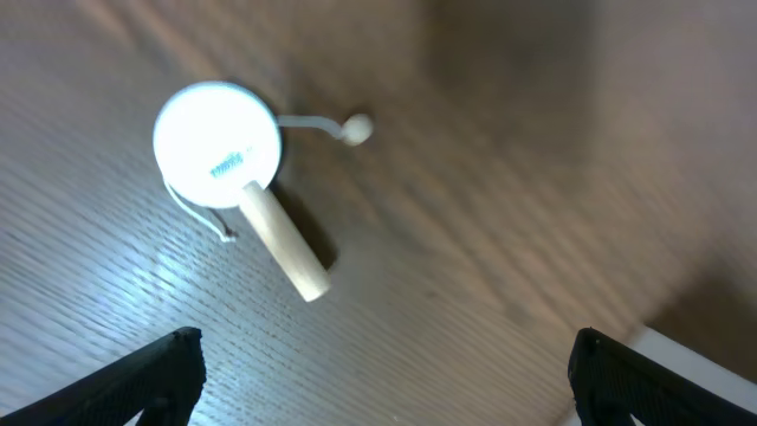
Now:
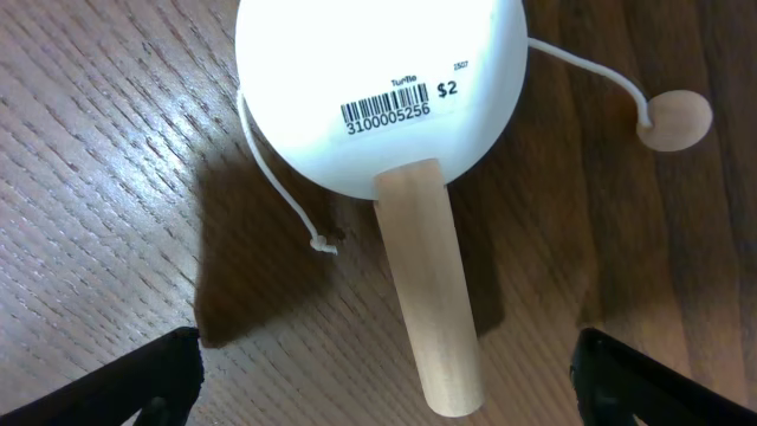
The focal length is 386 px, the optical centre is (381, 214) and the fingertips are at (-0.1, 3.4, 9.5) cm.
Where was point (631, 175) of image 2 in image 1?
[355, 158]
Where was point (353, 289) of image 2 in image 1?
[253, 259]
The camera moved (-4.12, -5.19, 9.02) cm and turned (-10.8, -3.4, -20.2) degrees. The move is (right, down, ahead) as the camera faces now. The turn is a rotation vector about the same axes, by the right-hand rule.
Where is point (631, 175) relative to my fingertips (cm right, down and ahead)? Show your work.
Match in image 1: (355, 158)
Lens distortion: small
Corrected for the turn = (355, 158) rotated by (10.8, 3.4, 20.2) degrees = (412, 80)
Shift in x = 412 - 631 = -219 px
Pixels from centre = 412 - 381 = 31 px
Depth = (focal length * move right - pixels from centre * move ahead) / shift = (386 * (-4.12) - 31 * 9.02) / (-219) = (-1590.32 - 279.62) / (-219) = -1869.94 / (-219) = 8.5 cm
Right of the camera = (x - centre x) * depth / focal length = (631 - 381) * 8.5 / 386 = 5.5 cm
Down from the camera = (y - centre y) * depth / focal length = (175 - 214) * 8.5 / 386 = -0.9 cm
Offset = (right, down, depth) - fingertips = (5.5, -0.9, 8.5) - (-0.1, 3.4, 9.5) = (5.6, -4.3, -1.0) cm
If I closed now, would that point be between the fingertips? no
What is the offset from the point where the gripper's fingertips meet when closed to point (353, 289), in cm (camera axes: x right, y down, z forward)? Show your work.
Match in image 1: (253, 259)
Lens distortion: small
Corrected for the turn = (253, 259) rotated by (10.8, 3.4, 20.2) degrees = (282, 145)
Shift in y = 145 - 289 = -144 px
Pixels from centre = 145 - 214 = -69 px
Depth = (focal length * move down - pixels from centre * move ahead) / shift = (386 * (-5.19) - (-69) * 9.02) / (-144) = (-2003.34 - (-622.38)) / (-144) = -1380.96 / (-144) = 9.6 cm
Right of the camera = (x - centre x) * depth / focal length = (353 - 381) * 9.6 / 386 = -0.7 cm
Down from the camera = (y - centre y) * depth / focal length = (289 - 214) * 9.6 / 386 = 1.9 cm
Offset = (right, down, depth) - fingertips = (-0.7, 1.9, 9.6) - (-0.1, 3.4, 9.5) = (-0.6, -1.5, 0.1) cm
If I closed now, would that point be between the fingertips? maybe
